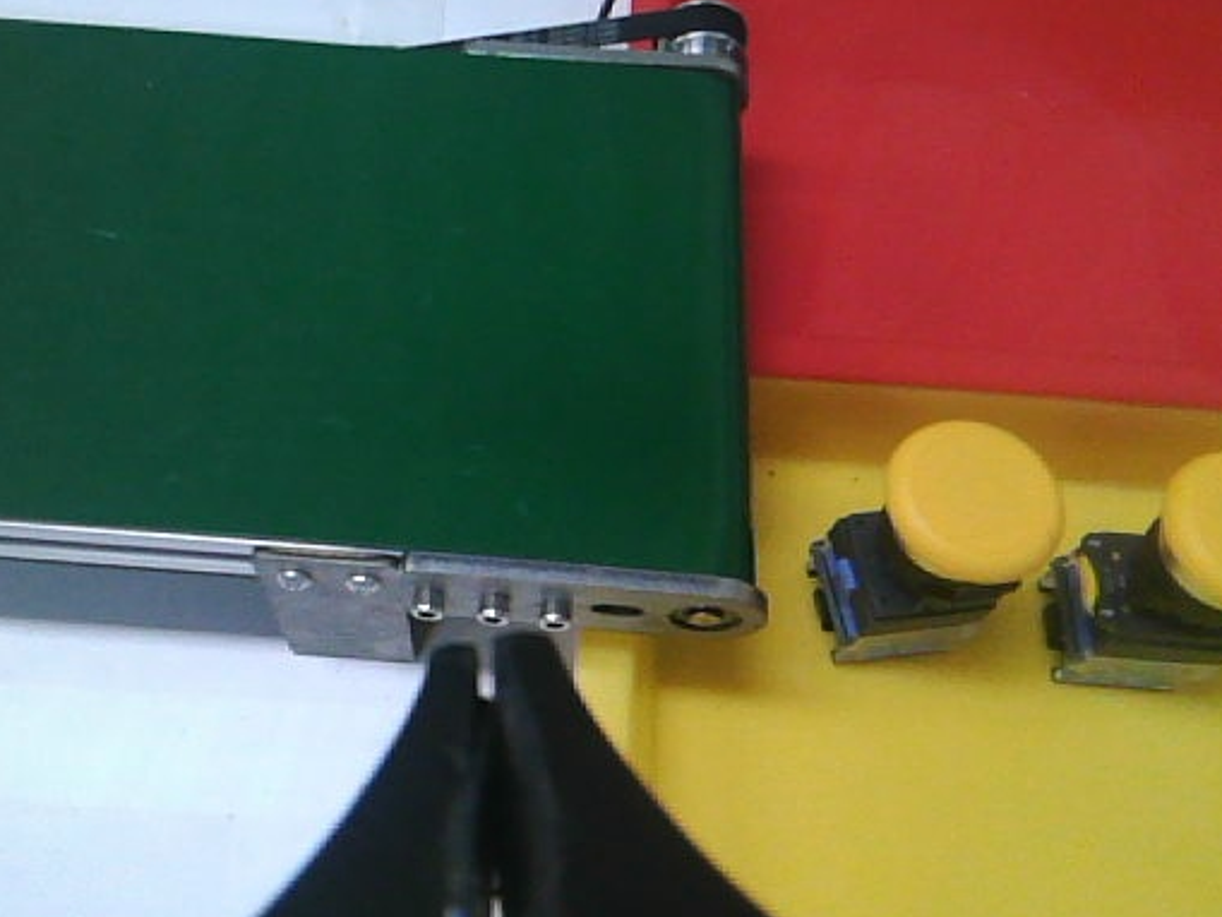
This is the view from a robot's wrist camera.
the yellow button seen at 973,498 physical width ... 3.7 cm
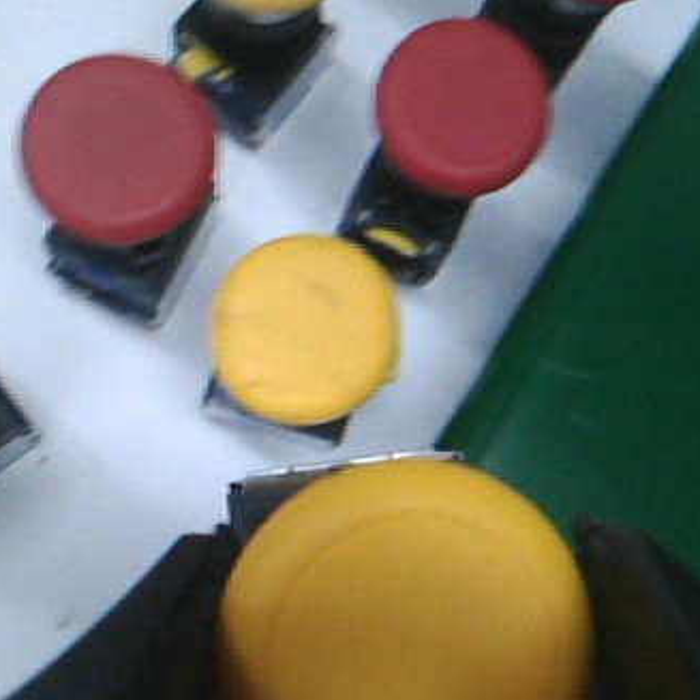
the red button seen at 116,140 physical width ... 3.7 cm
